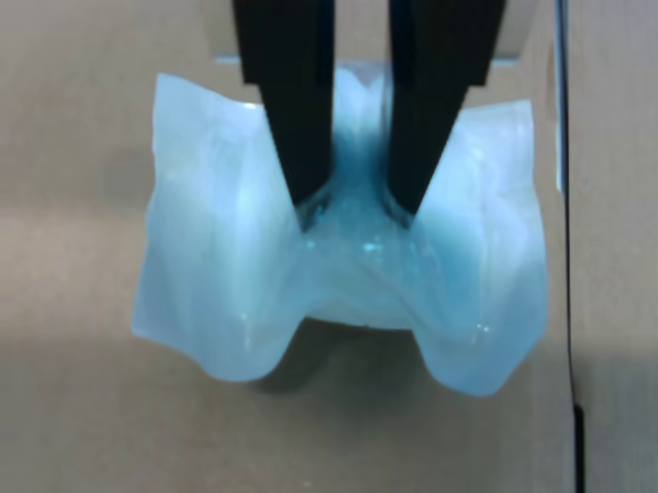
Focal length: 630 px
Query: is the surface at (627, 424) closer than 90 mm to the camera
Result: no
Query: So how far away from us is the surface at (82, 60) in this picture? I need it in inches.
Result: about 7.0 in
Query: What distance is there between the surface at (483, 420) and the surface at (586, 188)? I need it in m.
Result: about 0.067 m
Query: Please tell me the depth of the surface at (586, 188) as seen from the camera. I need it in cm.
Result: about 16.3 cm
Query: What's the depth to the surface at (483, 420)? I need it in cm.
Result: about 13.5 cm
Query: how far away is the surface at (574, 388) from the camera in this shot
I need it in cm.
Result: about 13.9 cm
